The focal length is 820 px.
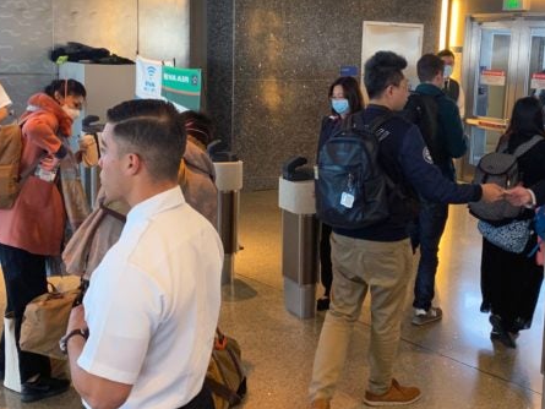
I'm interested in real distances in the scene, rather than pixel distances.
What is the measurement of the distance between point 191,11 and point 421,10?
311 cm

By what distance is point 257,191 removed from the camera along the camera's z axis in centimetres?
992

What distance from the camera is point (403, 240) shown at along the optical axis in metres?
3.71

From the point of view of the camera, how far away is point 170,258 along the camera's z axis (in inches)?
70.1

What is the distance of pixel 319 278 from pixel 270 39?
474cm

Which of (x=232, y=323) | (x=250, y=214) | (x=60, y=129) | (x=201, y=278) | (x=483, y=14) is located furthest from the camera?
(x=483, y=14)

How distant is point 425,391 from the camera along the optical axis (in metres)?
4.24

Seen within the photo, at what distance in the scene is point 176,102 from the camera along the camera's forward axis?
21.7 feet

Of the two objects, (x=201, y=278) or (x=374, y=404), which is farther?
(x=374, y=404)

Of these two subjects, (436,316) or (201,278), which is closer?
(201,278)

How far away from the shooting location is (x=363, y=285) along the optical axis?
3781mm

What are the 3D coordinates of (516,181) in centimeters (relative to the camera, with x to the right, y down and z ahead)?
(132, -12, 438)

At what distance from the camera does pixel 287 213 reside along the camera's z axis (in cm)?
543

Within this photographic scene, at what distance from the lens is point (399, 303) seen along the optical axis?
377 centimetres

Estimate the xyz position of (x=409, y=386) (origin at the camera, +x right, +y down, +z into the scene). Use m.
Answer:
(0.72, 0.96, 4.29)

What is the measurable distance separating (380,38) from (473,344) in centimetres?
631

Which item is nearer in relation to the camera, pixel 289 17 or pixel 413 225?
pixel 413 225

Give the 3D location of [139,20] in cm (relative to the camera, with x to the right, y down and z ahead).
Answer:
(-148, -205, 928)

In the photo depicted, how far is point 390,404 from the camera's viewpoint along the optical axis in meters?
4.05

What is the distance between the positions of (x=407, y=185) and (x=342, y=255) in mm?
435

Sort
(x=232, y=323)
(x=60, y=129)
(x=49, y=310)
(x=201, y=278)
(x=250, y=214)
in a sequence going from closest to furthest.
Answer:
(x=201, y=278) < (x=49, y=310) < (x=60, y=129) < (x=232, y=323) < (x=250, y=214)

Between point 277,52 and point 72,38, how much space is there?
92.2 inches

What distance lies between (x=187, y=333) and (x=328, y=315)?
2037mm
